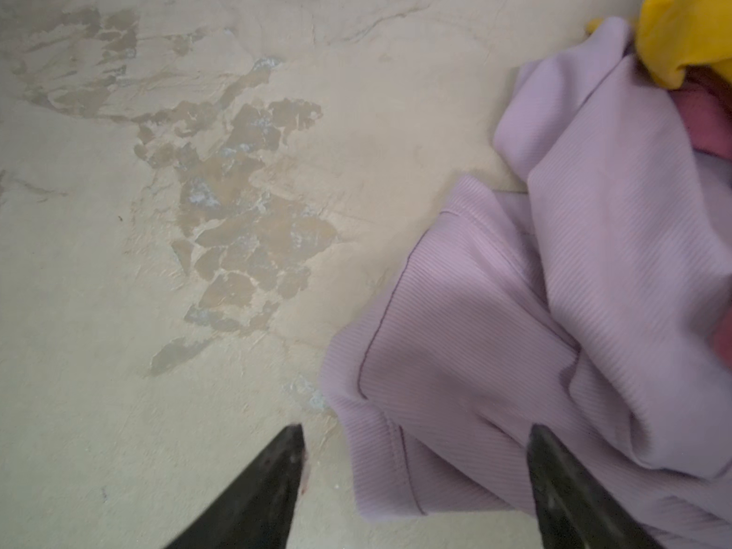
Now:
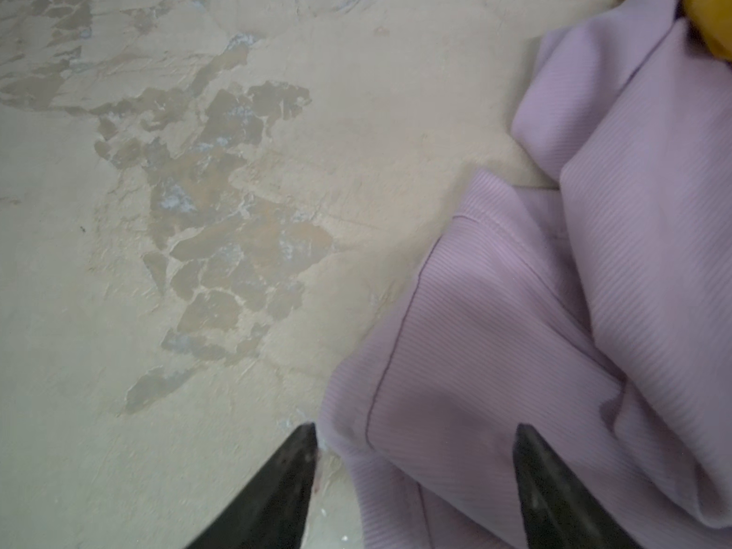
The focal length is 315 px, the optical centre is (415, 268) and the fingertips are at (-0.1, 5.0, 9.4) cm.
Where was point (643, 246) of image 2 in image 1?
[587, 233]
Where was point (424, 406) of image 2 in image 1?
[407, 363]
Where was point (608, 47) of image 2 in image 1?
[570, 76]
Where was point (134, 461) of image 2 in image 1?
[156, 416]
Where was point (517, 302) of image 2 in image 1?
[489, 282]
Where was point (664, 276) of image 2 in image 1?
[603, 257]
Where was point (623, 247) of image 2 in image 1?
[572, 233]
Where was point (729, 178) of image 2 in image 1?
[660, 181]
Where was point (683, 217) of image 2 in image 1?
[622, 212]
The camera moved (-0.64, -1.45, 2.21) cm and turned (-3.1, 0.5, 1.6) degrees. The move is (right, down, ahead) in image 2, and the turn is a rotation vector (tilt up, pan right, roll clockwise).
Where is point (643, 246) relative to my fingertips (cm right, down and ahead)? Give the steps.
Match in image 1: (587, 233)
Lens distortion: small
With the camera's turn undone = (587, 233) rotated by (3.1, -0.5, -1.6) degrees = (584, 211)
Shift in x = 584 - 643 = -59 px
Pixels from centre = 584 - 415 = 169 px
Depth = (focal length × move right - pixels from centre × move ahead) / shift = (315 × (-0.64) - 169 × 2.21) / (-59) = (-201.6 - 373.49) / (-59) = -575.09 / (-59) = 9.7 cm
Right of the camera = (x - centre x) × depth / focal length = (643 - 415) × 9.7 / 315 = 7.0 cm
Down from the camera = (y - centre y) × depth / focal length = (246 - 268) × 9.7 / 315 = -0.7 cm
From the fingertips = (right, down, depth) - fingertips = (7.0, -0.7, 9.7) - (-0.1, 5.0, 9.4) = (7.1, -5.7, 0.3) cm
Would closing now pinch that exact spot? no
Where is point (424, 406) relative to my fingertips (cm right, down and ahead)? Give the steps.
Match in image 1: (407, 363)
Lens distortion: small
With the camera's turn undone = (407, 363) rotated by (3.1, -0.5, -1.6) degrees = (407, 345)
Shift in y = 345 - 406 = -61 px
Pixels from centre = 345 - 268 = 77 px
Depth = (focal length × move down - pixels from centre × move ahead) / shift = (315 × (-1.45) - 77 × 2.21) / (-61) = (-456.75 - 170.17) / (-61) = -626.92 / (-61) = 10.3 cm
Right of the camera ≈ 0.3 cm
Down from the camera ≈ 4.2 cm
From the fingertips = (right, down, depth) - fingertips = (0.3, 4.2, 10.3) - (-0.1, 5.0, 9.4) = (0.4, -0.8, 0.9) cm
Would closing now pinch that exact spot? maybe
